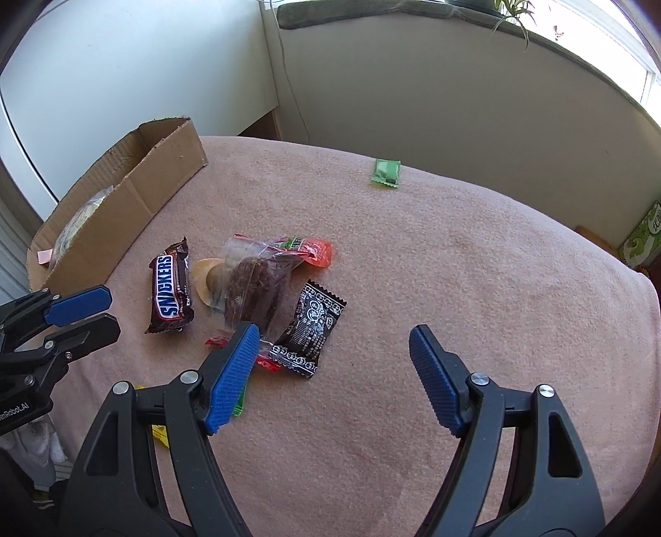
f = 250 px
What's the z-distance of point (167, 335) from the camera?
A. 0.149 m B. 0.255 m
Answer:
A
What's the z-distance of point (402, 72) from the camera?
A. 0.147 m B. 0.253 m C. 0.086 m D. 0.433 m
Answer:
D
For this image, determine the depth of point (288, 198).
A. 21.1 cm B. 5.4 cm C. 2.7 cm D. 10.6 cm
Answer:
A
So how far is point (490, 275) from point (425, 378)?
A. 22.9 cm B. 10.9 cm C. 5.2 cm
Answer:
B
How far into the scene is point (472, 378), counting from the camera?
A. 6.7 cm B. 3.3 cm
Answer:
A
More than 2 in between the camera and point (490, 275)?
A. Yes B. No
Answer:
A
